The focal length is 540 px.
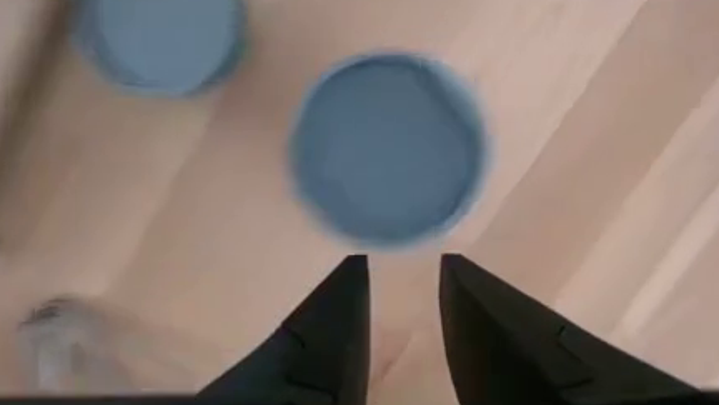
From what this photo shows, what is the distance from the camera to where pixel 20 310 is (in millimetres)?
272

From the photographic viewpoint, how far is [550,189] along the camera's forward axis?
25.8cm

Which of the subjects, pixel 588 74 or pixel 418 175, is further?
pixel 588 74

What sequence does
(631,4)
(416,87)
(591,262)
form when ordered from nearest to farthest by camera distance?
(416,87) → (631,4) → (591,262)

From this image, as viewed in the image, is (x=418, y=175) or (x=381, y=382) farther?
(x=381, y=382)

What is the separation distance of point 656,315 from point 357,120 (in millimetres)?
196

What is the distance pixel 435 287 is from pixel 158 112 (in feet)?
0.519

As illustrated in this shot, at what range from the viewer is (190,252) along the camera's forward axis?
0.873 ft

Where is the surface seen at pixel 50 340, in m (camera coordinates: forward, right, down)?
(0.272, -0.158, 0.071)

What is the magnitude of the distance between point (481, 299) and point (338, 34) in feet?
0.623

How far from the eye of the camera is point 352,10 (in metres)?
0.244

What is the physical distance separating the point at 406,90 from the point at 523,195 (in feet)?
0.377

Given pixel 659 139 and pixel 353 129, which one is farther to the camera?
pixel 659 139

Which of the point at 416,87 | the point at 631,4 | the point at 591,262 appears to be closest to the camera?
the point at 416,87

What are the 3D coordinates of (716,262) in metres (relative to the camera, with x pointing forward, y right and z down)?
(0.263, 0.174, 0.029)

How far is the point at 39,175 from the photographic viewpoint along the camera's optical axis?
0.260 metres

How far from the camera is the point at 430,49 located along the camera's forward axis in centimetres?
24.7

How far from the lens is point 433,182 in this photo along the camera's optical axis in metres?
0.174

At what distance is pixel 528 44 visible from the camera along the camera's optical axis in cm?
24.6

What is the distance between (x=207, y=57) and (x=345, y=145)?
0.091m

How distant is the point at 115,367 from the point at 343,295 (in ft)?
0.787

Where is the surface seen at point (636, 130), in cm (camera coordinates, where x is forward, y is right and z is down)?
(25.2, 13.0, -3.4)

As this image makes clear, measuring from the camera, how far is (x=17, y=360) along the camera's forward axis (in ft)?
0.908
